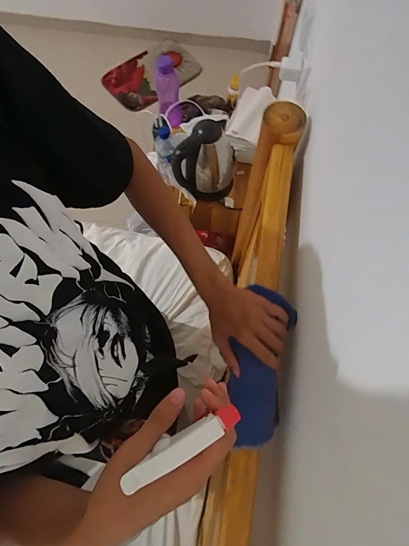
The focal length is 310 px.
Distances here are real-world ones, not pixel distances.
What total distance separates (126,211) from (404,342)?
1345 millimetres

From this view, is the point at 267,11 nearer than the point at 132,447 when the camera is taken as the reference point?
No

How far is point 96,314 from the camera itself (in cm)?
38.0

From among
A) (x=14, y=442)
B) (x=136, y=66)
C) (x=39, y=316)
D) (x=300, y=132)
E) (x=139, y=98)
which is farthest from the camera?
(x=136, y=66)

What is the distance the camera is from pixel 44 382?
0.277 meters

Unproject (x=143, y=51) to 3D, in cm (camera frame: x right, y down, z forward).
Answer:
(-43.0, -154.7, 219.3)

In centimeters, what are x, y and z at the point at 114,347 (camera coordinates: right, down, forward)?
(-11.7, 9.7, 40.6)

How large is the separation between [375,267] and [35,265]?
432 millimetres

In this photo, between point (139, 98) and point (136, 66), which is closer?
point (139, 98)

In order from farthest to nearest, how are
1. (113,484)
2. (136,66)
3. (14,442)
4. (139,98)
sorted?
(136,66), (139,98), (14,442), (113,484)

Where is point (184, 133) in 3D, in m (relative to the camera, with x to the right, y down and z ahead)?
(-0.073, -0.506, 1.133)

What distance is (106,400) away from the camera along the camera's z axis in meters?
0.362

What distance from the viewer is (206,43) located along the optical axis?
80.76 inches

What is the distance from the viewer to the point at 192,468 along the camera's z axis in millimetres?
231

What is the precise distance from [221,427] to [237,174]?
989mm

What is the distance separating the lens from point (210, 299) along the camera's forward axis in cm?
45.2

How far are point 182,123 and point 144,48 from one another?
1.508 metres

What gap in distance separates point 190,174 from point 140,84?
1.540 m

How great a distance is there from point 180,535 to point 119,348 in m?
0.659

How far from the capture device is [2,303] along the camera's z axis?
25.0 cm

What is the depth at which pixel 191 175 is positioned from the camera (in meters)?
0.991

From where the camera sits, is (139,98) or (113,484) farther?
(139,98)

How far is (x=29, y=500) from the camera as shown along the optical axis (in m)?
0.274
